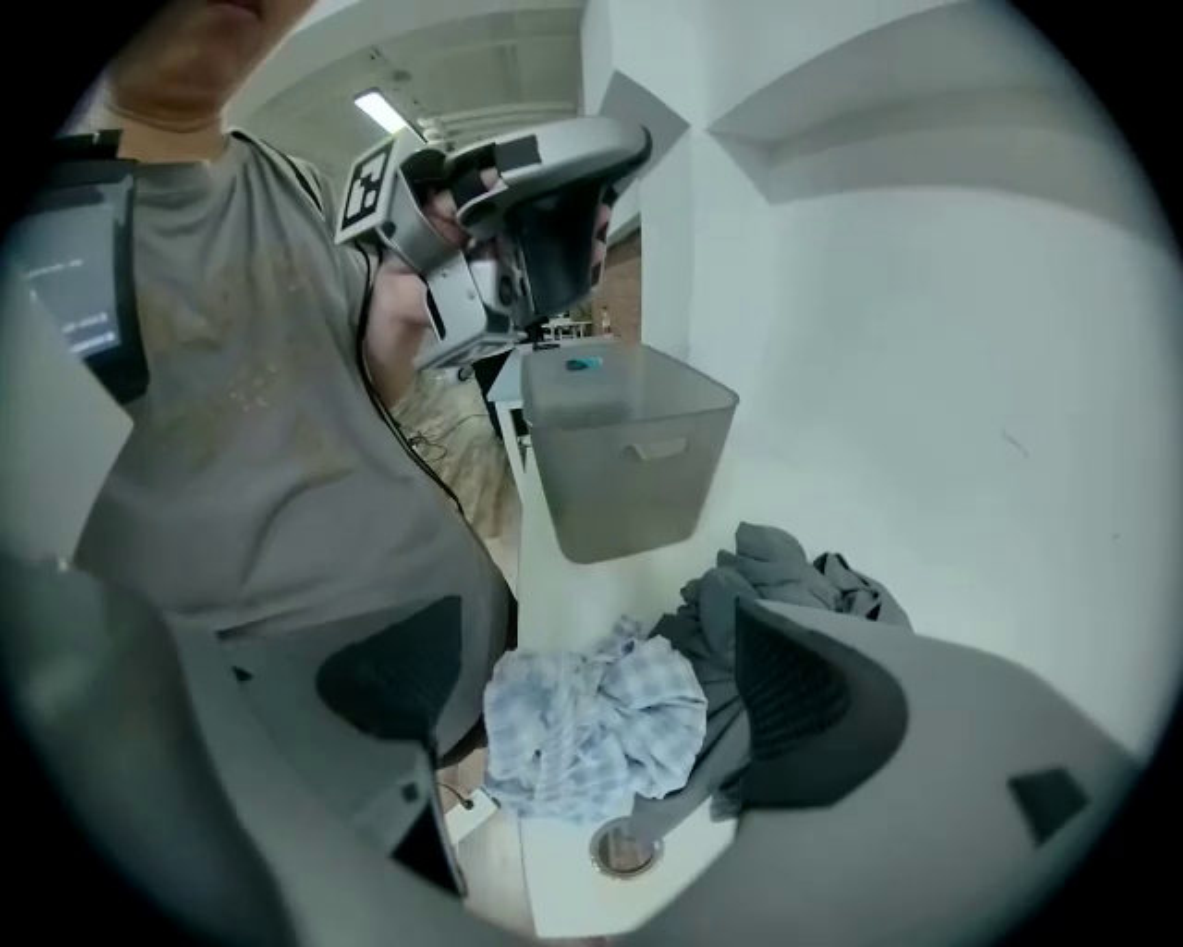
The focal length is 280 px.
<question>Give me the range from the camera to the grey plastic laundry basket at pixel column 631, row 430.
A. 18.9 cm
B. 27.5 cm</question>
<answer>B</answer>
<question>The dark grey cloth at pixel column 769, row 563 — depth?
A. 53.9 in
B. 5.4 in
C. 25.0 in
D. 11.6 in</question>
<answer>D</answer>
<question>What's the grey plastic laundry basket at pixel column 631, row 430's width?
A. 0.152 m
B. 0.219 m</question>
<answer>B</answer>
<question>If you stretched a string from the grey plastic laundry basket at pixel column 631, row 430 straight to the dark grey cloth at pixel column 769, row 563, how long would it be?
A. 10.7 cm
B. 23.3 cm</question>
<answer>B</answer>
